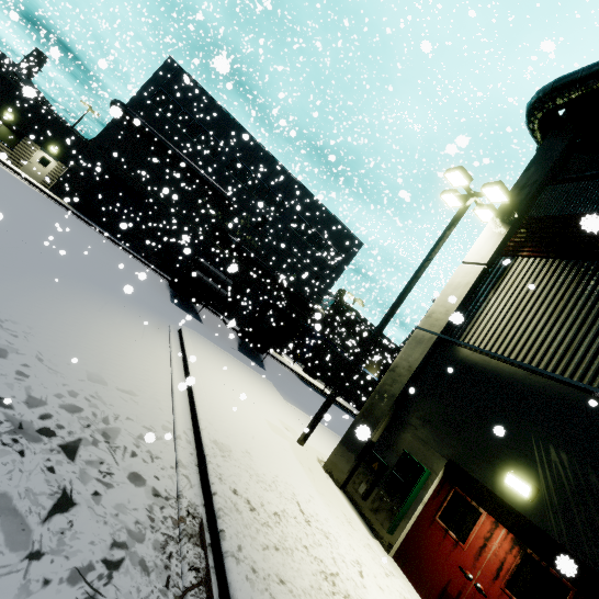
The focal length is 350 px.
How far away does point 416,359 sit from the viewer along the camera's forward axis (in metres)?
10.0

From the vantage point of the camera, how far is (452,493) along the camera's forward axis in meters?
7.55

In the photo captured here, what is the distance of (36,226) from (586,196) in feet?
62.3

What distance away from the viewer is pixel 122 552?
3.61m

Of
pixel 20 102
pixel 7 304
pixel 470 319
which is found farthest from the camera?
pixel 20 102

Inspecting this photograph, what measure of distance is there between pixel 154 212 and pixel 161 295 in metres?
13.4

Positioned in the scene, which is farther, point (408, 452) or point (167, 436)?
point (408, 452)

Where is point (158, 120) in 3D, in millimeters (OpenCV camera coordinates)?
(-12083, -15419, 29160)

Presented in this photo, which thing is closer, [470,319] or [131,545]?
[131,545]

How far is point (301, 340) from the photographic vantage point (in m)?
50.8

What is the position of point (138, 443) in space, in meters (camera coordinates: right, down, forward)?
(-2.45, 2.18, 5.49)

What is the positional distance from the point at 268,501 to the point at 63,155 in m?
31.7

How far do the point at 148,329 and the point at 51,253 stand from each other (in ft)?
14.1

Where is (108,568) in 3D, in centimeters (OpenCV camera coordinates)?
(-176, 246, 336)

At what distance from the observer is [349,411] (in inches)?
1383

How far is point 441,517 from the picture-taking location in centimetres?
745

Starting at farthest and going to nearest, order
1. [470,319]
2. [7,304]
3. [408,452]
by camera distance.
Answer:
[470,319], [408,452], [7,304]

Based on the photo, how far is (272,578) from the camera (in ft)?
14.5

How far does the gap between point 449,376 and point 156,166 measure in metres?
29.5

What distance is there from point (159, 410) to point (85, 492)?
3.03 metres

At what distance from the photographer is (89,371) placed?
21.1 ft

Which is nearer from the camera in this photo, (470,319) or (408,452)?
(408,452)

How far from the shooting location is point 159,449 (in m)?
5.76
